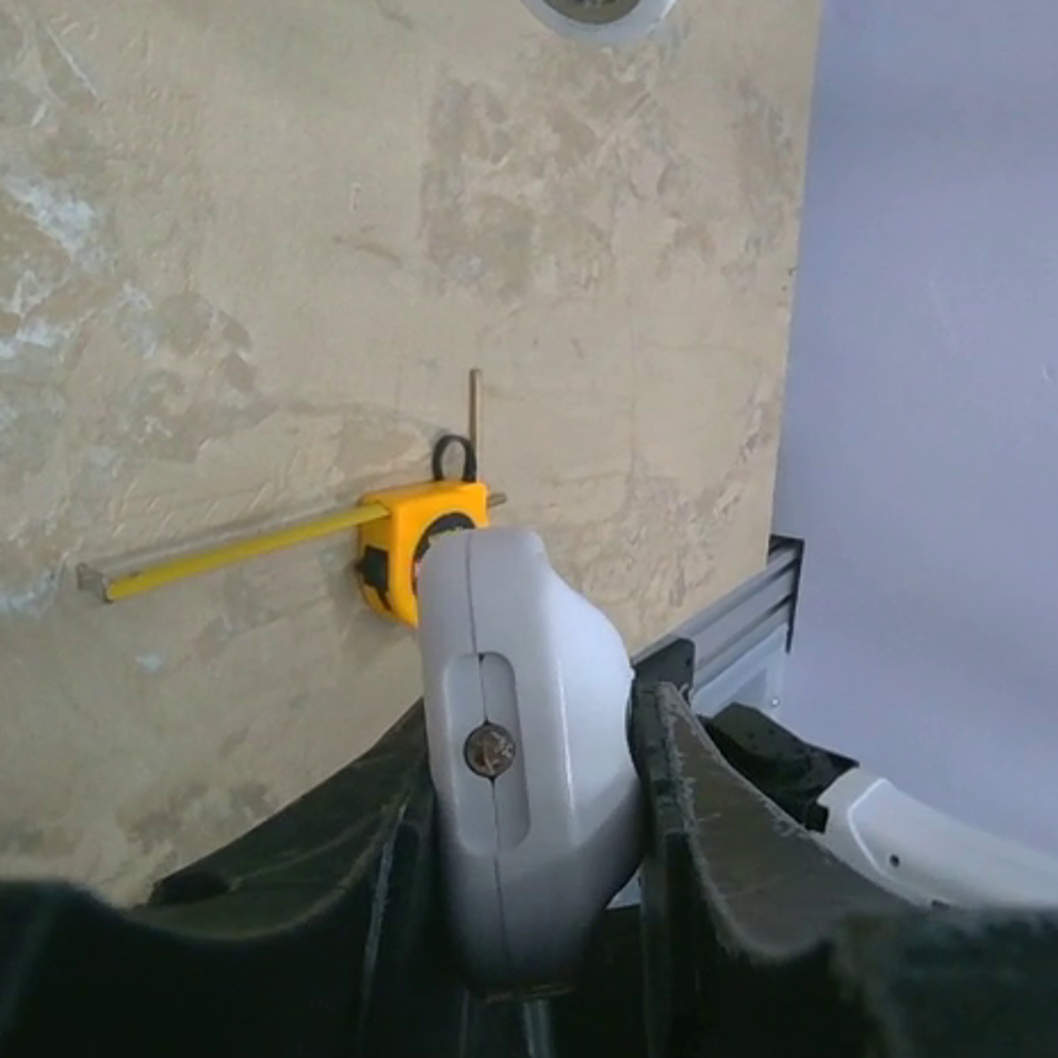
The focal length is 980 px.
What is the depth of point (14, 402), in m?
0.252
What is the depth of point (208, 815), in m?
0.333
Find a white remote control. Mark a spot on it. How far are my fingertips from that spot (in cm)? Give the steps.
Where the fingertips would meet: at (566, 691), depth ≈ 14.8 cm
White remote control: at (523, 728), depth ≈ 9.8 cm
Ahead = object depth - fingertip depth = 9.8 - 14.8 = -5.0 cm
Right of the fingertips ≈ -0.2 cm
Down from the fingertips ≈ -0.4 cm
Straight-line distance = sqrt(ahead^2 + right^2 + down^2) = sqrt((-5.0)^2 + (-0.2)^2 + (-0.4)^2) = 5.0 cm
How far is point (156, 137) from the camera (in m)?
0.271
